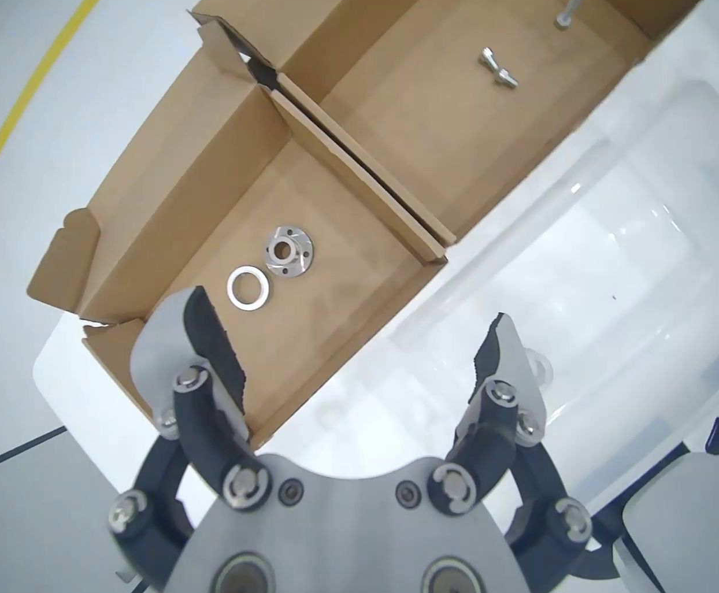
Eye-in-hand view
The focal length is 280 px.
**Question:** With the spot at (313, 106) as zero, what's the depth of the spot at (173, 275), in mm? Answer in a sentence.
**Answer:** The gap is 92 millimeters.

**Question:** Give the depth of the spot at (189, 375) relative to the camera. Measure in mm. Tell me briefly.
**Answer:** Around 72 millimeters.

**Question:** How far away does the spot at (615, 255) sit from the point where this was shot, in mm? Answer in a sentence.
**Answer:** I'd estimate 271 millimeters.

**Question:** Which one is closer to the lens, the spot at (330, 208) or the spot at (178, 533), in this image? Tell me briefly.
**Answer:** Looks like the spot at (178, 533).

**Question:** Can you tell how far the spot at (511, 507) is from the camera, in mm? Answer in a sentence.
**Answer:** Its depth is about 302 millimeters.

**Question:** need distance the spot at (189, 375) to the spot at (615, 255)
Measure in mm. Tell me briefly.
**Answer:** roughly 368 millimeters

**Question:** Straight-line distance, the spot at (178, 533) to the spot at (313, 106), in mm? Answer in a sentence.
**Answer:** They're about 273 millimeters apart.

